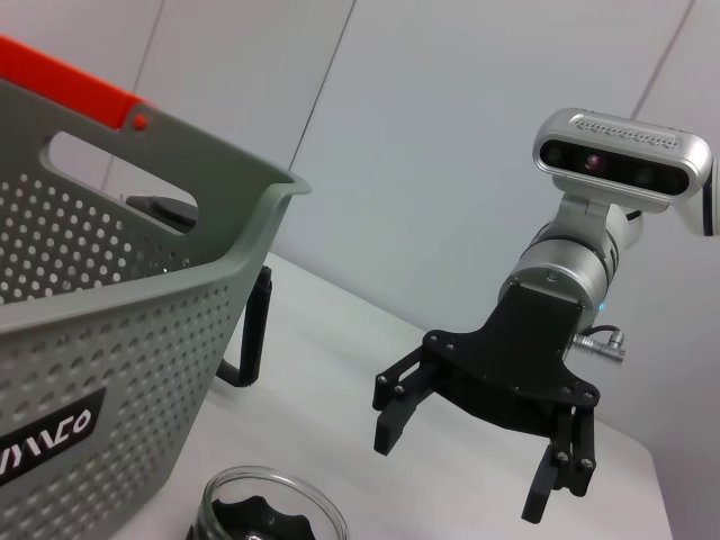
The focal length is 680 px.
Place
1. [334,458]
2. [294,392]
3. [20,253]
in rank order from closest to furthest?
[20,253] < [334,458] < [294,392]

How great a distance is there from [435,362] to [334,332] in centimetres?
38.9

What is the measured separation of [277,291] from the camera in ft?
2.72

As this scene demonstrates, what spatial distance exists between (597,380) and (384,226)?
33.8cm

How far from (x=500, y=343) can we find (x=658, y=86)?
1.843 feet

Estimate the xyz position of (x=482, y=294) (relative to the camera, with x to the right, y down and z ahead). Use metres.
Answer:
(0.171, 0.026, 0.903)

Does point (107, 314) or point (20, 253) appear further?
point (20, 253)

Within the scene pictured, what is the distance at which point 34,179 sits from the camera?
0.43 meters

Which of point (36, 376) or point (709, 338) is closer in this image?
point (36, 376)

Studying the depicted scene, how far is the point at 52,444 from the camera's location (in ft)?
0.77

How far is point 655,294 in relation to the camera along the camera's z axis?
32.77 inches

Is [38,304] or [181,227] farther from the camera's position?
[181,227]

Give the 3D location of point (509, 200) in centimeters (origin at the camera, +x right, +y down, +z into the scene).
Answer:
(20.0, -9.4, 87.6)

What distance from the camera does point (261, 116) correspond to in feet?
3.16

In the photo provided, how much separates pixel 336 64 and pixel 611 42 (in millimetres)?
345

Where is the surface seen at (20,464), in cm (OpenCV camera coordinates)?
(-10.6, 6.1, 22.1)

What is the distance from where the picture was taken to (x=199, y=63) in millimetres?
836

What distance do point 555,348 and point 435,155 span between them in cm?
55.6

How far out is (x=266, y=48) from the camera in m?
0.93

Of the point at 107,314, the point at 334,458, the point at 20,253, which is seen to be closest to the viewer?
the point at 107,314

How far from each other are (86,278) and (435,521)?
28.8cm

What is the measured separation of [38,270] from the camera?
437 millimetres

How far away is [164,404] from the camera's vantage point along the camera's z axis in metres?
0.31
